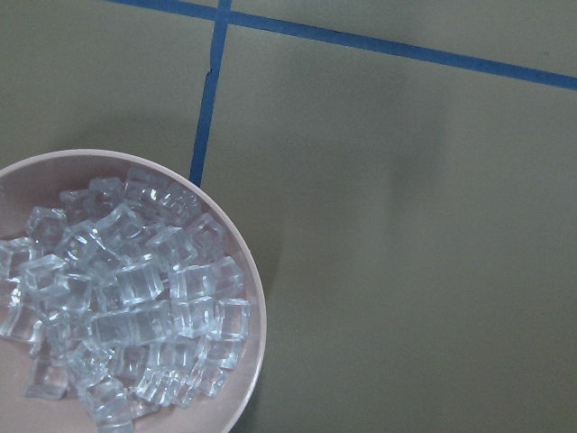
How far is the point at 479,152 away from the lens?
0.342 meters

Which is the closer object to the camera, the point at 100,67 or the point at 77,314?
the point at 77,314

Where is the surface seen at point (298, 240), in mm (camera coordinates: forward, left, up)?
(339, -8, -21)

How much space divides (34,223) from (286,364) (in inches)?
8.52

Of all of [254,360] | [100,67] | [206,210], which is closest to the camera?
[254,360]

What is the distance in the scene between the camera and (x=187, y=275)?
281mm

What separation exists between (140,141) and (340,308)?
21.0cm

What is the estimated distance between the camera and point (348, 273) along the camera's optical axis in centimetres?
34.3

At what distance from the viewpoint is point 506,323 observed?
0.351 meters

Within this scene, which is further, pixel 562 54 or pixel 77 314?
pixel 562 54

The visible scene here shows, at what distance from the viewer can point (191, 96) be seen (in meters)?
0.329

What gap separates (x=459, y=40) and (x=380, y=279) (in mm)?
204

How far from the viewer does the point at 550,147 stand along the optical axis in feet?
1.131

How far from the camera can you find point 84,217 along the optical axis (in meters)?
0.287

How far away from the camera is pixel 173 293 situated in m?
0.283

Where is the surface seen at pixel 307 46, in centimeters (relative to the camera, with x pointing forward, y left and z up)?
(33.2, -1.4, 13.4)

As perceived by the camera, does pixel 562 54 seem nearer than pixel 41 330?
No

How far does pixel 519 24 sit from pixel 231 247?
0.963ft

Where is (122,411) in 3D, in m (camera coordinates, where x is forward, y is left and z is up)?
(0.293, 0.118, -0.139)

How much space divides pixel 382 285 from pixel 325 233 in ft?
0.211

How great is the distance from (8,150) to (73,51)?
92mm

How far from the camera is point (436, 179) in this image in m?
0.342

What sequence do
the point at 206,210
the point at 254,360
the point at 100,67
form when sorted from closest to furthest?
1. the point at 254,360
2. the point at 206,210
3. the point at 100,67
